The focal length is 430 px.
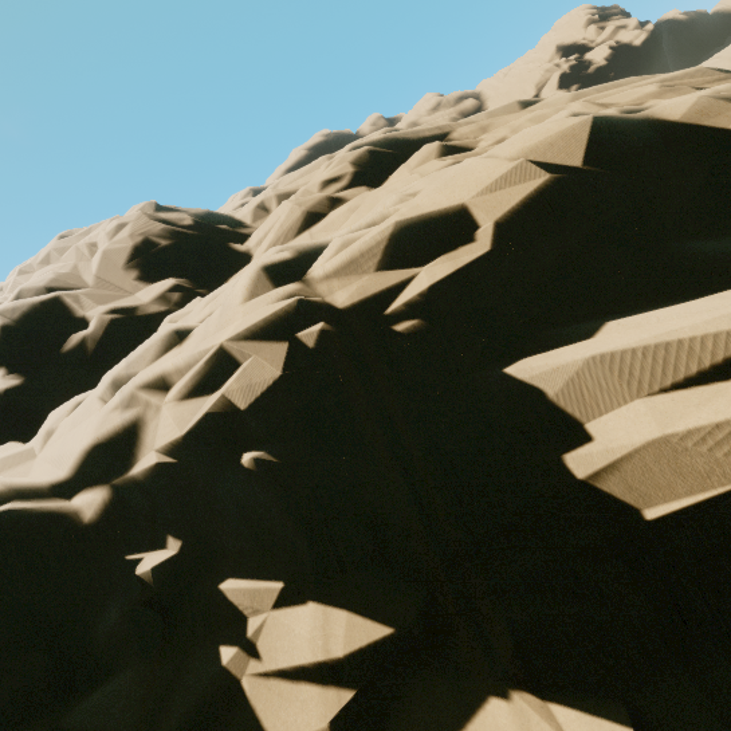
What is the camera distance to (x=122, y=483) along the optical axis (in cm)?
568

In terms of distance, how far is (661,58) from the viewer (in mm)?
61189

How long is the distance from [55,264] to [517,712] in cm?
1732

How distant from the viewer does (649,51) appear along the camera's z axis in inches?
2321

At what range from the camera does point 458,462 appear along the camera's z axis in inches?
176

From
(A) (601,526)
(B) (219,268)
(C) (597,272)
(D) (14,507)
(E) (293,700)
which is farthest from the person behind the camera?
(B) (219,268)

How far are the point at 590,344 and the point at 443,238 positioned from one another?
7.21ft

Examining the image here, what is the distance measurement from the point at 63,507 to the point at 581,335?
262 inches

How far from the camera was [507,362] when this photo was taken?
4.43m

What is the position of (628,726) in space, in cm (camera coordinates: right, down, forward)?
(192, 262, 323)

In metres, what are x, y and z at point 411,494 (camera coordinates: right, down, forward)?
(0.50, 1.41, 4.79)

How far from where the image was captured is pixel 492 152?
594 cm

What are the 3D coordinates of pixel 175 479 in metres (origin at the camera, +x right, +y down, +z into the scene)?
(-2.34, 1.39, 5.34)

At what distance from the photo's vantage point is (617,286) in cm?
452

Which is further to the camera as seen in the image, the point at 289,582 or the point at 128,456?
the point at 128,456

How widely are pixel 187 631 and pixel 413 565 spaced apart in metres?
2.70

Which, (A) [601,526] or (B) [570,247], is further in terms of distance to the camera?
(B) [570,247]

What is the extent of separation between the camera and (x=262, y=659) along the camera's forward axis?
4.25 metres

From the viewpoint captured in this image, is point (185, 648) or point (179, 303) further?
point (179, 303)

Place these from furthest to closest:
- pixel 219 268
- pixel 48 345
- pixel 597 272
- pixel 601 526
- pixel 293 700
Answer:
pixel 219 268
pixel 48 345
pixel 597 272
pixel 293 700
pixel 601 526

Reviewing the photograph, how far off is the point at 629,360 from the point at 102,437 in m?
6.29

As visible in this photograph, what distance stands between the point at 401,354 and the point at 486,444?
4.28 ft

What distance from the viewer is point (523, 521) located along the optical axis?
13.2 ft
